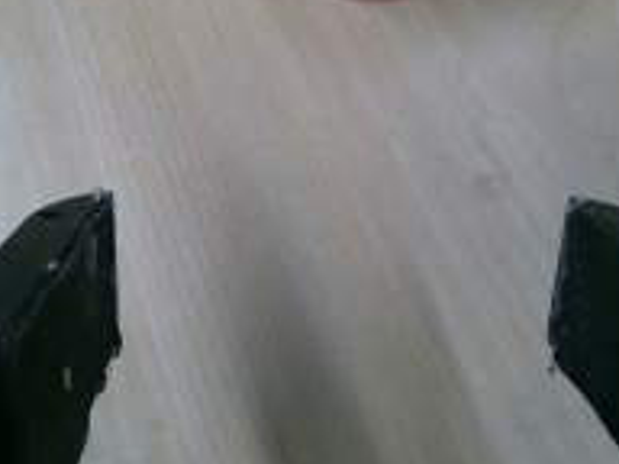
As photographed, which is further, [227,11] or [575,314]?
[227,11]

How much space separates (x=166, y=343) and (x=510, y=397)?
68mm

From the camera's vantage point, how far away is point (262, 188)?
14.7 cm

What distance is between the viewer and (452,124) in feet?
0.49

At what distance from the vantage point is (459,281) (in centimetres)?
14.4

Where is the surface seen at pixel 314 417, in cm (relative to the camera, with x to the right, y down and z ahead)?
(0.1, 3.6, 13.9)

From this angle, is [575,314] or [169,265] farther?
[169,265]

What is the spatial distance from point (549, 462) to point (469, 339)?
27 mm

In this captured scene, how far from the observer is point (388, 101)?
5.93 inches

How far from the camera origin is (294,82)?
151mm

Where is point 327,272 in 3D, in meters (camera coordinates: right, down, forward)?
(0.003, 0.008, 0.144)

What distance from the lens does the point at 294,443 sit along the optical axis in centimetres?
13.8

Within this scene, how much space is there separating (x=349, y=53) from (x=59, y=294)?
97 mm

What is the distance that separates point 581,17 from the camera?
0.15m

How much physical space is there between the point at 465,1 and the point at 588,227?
82 millimetres

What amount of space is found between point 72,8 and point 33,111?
0.085 feet

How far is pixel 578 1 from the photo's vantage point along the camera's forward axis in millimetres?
155

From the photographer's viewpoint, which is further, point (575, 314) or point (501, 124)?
point (501, 124)

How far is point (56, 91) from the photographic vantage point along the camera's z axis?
15.1 centimetres

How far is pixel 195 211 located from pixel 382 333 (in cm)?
4.6

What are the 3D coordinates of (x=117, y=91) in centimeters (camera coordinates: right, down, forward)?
(-4.3, -3.1, 15.1)
